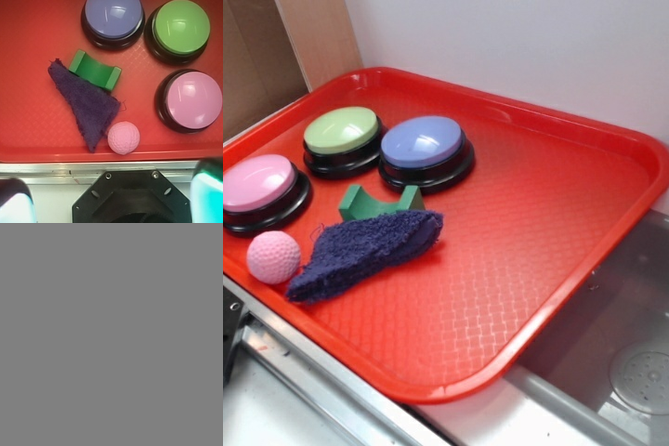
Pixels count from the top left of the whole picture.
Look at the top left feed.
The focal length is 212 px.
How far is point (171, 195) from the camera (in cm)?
26.8
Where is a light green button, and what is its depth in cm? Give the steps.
Position in the image: (180, 28)
Edge pixels: (157, 12), (205, 43)
Size in pixels = √((205 - 157)² + (43 - 12)²) = 57 px
Actual size ≈ 7.3 cm
Distance from the camera = focal length × actual size / size in pixels = 212 × 7.3 / 57 = 27.2 cm
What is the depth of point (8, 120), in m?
0.283
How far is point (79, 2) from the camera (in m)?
0.294
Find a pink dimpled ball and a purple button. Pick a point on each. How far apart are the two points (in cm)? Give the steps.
Pink dimpled ball: at (123, 138), depth ≈ 26.1 cm
Purple button: at (114, 13), depth ≈ 25.8 cm
Offset in the image plane ≈ 15.4 cm
Depth offset = 26.1 - 25.8 = 0.3 cm
Distance = √(offset in the image plane² + depth offset²) = √(15.4² + 0.3²) = 15.4 cm
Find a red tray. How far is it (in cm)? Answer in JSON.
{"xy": [17, 56], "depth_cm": 28.7}
